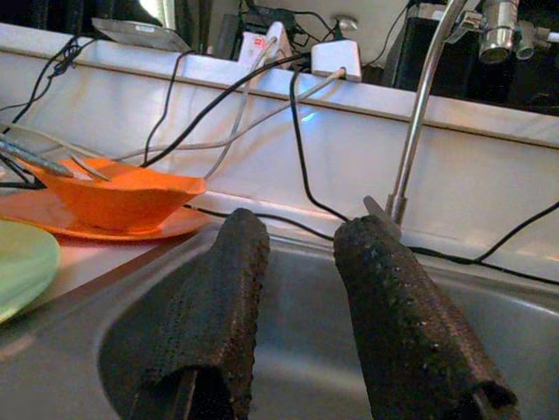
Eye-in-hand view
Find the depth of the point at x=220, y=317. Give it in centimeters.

Its depth is about 6.1 centimeters.

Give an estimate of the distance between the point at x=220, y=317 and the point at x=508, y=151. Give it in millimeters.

Approximately 578 millimeters.

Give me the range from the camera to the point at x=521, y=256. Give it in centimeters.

I'd estimate 52.5 centimeters.

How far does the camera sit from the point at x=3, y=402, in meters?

It's roughly 0.137 meters from the lens.

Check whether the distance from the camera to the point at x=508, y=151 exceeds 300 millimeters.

Yes

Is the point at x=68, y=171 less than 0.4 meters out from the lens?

Yes

